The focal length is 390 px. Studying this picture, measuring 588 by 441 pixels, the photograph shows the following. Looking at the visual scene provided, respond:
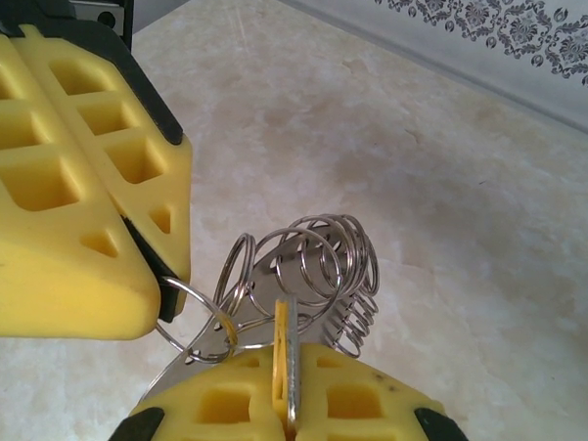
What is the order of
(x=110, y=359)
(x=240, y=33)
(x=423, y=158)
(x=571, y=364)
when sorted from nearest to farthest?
(x=571, y=364) → (x=110, y=359) → (x=423, y=158) → (x=240, y=33)

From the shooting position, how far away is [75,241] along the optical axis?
0.210ft

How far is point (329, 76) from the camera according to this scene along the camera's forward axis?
54.9cm

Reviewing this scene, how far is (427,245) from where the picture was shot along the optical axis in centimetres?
39.6

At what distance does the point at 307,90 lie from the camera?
0.539 m

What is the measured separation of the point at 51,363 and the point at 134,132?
1.261 feet

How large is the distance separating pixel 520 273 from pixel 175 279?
1.263ft

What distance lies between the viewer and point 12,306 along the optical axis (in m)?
0.065

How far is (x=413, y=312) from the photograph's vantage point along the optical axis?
1.187 feet

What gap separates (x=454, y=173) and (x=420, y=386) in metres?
0.237

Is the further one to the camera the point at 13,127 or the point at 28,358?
the point at 28,358

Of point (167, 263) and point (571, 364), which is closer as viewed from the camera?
point (167, 263)

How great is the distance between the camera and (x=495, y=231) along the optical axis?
39.7cm

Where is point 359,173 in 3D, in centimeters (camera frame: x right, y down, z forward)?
(7.7, -5.5, 45.3)

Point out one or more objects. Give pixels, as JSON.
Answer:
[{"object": "key", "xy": [280, 318]}]

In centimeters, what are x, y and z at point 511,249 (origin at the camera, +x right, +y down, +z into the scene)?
(21.7, 2.9, 38.4)

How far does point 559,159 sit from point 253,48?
1.472ft

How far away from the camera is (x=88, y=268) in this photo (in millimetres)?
63
